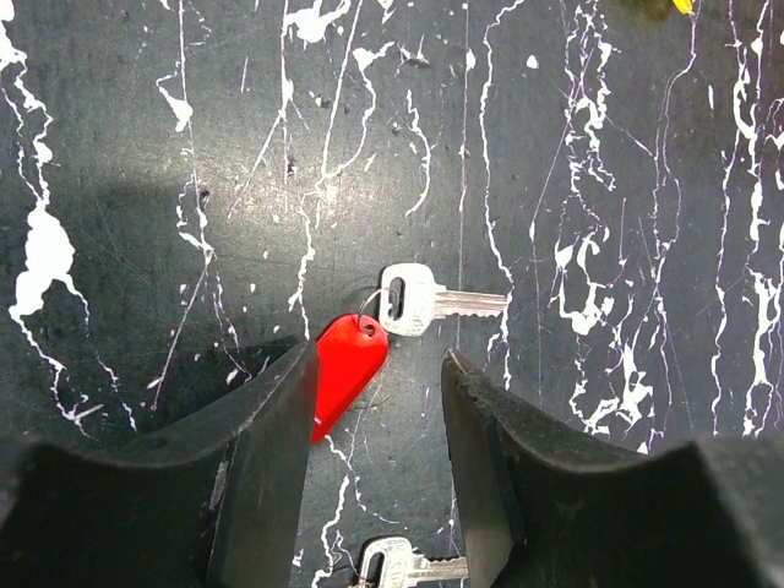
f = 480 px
Q: If you crop this photo a little at a time from the bottom edge, which of the white key located at (429, 300) or the plain silver key located at (407, 569) gets cut off first?
A: the plain silver key
Q: With y pointing up, when moving the mouse from the red-tagged key located at (352, 352) to the plain silver key located at (407, 569), is the vertical offset negative or positive?
A: negative
